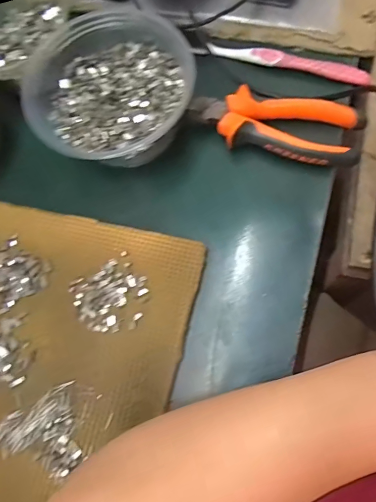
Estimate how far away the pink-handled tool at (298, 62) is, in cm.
36.8
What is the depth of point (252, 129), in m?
0.330
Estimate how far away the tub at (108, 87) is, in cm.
33.7
